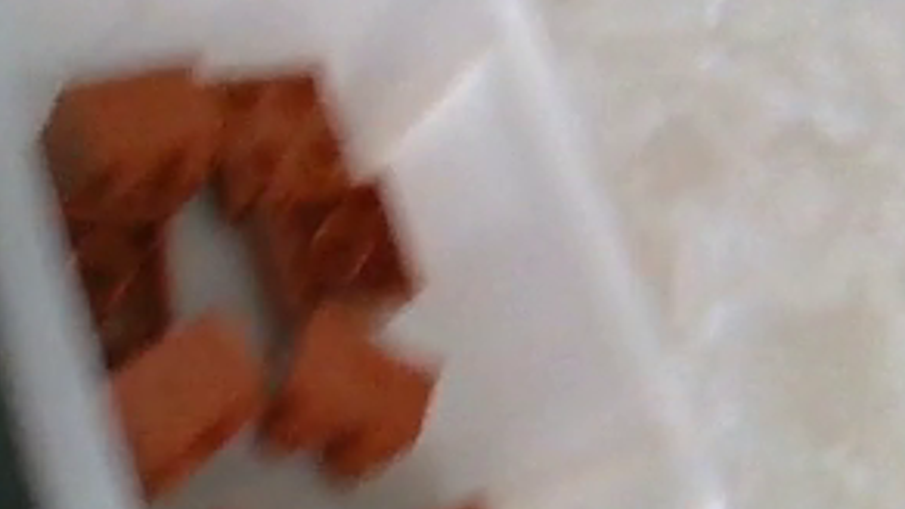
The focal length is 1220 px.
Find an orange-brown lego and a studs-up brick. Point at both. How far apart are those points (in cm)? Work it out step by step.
Orange-brown lego: pixel (193, 389), depth ≈ 24.0 cm
Studs-up brick: pixel (351, 405), depth ≈ 25.6 cm
Offset across the image ≈ 3.1 cm
Depth offset = 25.6 - 24.0 = 1.6 cm
Straight-line distance = sqrt(offset across the image^2 + depth offset^2) = sqrt(3.1^2 + 1.6^2) = 3.5 cm
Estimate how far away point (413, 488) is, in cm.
28.9
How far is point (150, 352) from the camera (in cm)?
23.9
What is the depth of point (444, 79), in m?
0.269
